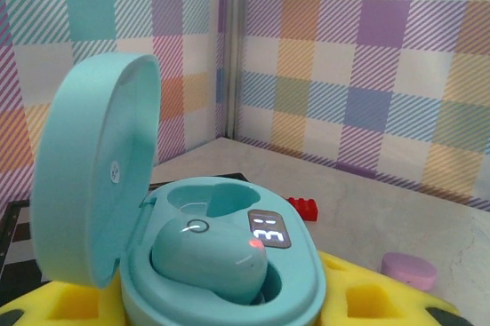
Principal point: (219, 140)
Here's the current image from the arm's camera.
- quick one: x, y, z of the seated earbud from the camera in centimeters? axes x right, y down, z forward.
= (-0.2, 2.0, 6.0)
